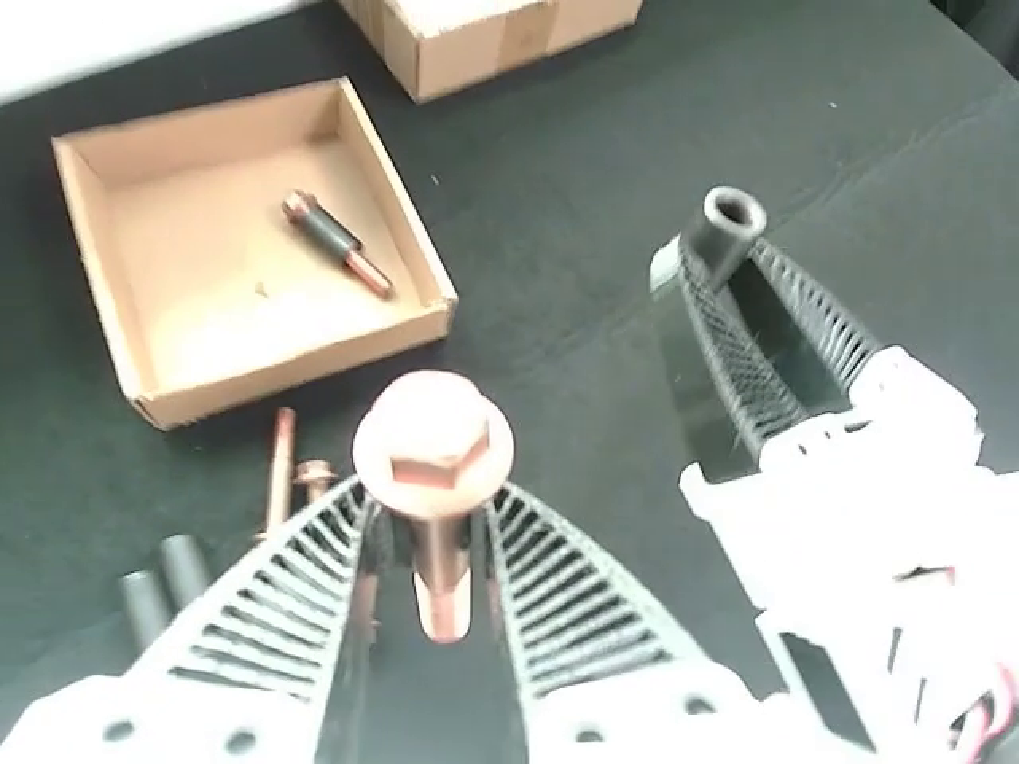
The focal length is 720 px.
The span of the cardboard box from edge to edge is 16.6 centimeters.
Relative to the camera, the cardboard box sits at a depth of 36.8 centimeters.
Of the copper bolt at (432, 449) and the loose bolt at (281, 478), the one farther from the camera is the loose bolt.
